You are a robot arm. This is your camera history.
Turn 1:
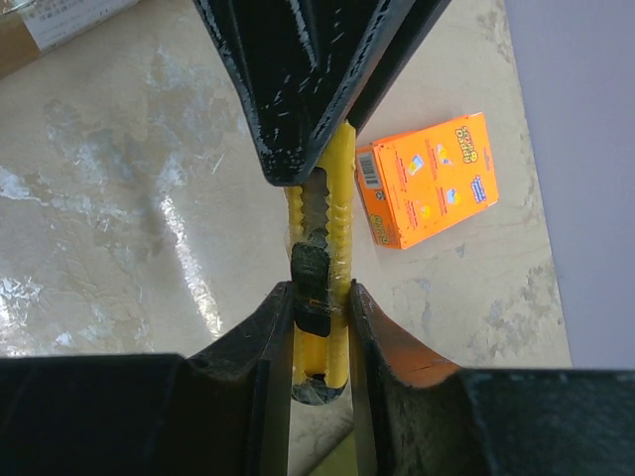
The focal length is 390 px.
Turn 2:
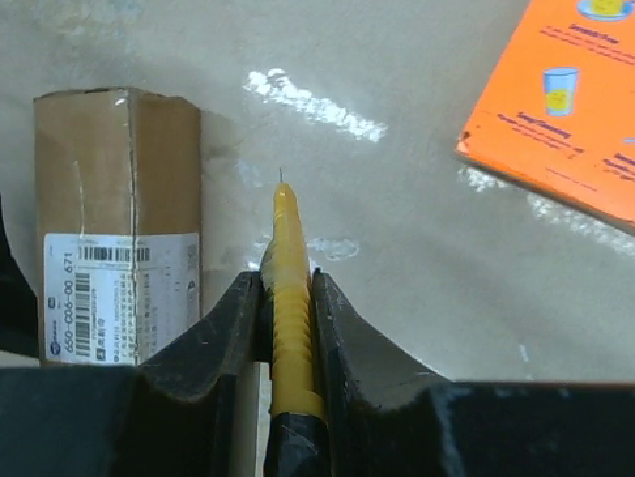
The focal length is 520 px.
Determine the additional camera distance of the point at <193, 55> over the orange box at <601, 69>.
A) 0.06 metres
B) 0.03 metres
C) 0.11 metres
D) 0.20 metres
C
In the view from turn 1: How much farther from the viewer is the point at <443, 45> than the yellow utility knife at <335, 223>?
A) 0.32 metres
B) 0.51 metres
A
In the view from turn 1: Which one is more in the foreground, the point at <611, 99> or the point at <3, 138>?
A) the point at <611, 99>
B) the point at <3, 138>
B
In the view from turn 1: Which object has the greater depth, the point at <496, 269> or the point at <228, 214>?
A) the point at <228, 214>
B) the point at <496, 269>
B
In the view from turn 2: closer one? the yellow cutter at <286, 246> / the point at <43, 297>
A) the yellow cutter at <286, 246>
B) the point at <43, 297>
A
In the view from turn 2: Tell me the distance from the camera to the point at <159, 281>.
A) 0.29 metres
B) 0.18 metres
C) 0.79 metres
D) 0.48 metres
A
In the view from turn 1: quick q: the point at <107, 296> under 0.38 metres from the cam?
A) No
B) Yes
B
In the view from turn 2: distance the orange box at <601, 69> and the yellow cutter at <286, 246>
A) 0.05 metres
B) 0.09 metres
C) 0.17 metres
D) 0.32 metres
C
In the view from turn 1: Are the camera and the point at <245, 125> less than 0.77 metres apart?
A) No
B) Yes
B
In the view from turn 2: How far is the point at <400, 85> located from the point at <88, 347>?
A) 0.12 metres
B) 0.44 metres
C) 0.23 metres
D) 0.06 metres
C
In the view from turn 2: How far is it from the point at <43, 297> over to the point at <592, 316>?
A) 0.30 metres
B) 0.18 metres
A
